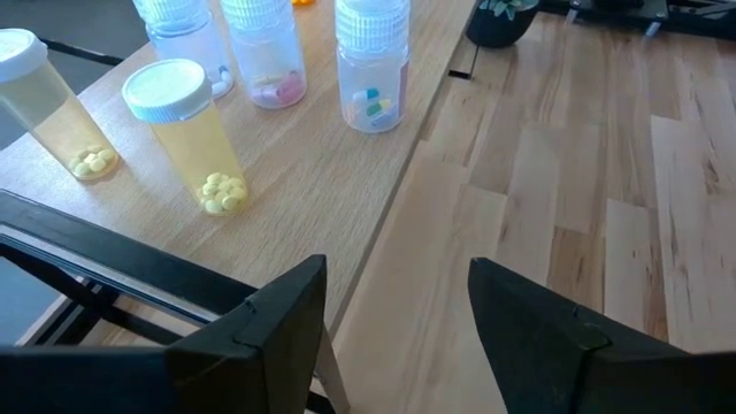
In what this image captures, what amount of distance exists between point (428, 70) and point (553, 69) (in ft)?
1.091

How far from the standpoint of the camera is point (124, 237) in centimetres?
11.6

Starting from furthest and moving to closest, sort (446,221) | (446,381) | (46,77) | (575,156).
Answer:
(575,156) > (446,221) > (446,381) > (46,77)

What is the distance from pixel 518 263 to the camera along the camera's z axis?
1.017ft

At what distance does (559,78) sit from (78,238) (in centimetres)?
50.7

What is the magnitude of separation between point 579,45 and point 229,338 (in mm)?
594

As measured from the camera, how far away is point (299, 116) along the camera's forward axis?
20.2 cm

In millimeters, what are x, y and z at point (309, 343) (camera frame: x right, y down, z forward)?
(-14, 30, 85)

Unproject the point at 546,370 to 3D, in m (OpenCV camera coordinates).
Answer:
(0.033, 0.030, 0.070)

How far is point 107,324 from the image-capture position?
0.922 ft

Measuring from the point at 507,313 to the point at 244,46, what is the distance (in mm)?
162

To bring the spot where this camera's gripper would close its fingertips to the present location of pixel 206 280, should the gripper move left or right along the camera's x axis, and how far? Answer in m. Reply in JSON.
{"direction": "left", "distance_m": 0.058}

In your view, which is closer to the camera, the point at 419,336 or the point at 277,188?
the point at 277,188

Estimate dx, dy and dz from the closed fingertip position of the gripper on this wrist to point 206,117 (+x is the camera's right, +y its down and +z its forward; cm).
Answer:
(-6.7, -5.1, 1.9)

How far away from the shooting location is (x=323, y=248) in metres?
0.153

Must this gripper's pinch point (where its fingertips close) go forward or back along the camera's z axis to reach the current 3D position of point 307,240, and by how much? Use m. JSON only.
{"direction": "forward", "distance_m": 0.046}

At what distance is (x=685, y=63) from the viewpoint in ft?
1.560

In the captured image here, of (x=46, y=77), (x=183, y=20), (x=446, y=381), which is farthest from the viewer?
(x=446, y=381)

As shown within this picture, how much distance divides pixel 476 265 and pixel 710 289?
313mm

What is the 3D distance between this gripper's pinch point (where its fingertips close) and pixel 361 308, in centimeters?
18.9

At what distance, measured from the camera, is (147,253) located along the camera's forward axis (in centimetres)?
11.2

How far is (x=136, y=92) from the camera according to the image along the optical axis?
11.7 centimetres

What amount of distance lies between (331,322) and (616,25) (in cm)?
62.4

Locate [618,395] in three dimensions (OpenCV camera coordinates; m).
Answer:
(0.036, 0.027, 0.053)

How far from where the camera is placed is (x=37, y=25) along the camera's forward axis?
2.267m

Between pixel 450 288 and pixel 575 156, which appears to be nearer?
pixel 450 288

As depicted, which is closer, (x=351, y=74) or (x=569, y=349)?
(x=569, y=349)
